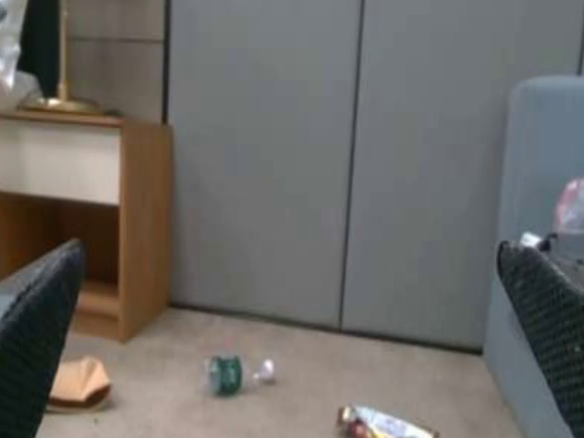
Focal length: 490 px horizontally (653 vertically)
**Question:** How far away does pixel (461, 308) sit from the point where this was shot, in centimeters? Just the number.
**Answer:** 148.3

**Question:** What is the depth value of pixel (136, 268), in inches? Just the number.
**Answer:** 51.4

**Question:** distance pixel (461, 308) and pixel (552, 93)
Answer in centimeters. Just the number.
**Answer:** 51.0

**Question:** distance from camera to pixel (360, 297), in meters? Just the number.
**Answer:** 1.523

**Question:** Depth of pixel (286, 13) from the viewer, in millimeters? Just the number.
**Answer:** 1438

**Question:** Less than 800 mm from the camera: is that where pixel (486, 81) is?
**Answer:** No

